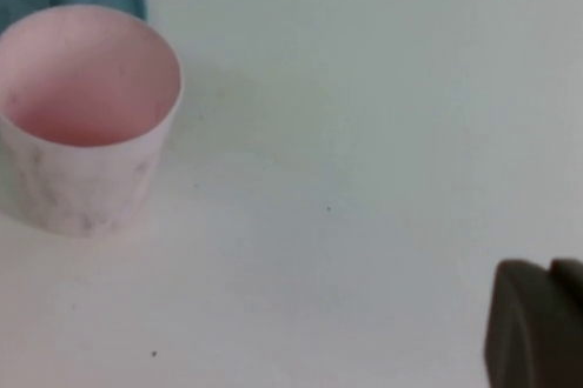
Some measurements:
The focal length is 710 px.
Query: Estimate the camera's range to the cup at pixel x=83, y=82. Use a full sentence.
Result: Relative to the camera, the cup at pixel x=83, y=82 sits at a depth of 33.5 centimetres.
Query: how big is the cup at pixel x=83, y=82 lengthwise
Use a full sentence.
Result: The overall length of the cup at pixel x=83, y=82 works out to 10.4 centimetres.
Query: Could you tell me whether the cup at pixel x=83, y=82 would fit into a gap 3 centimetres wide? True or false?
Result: False
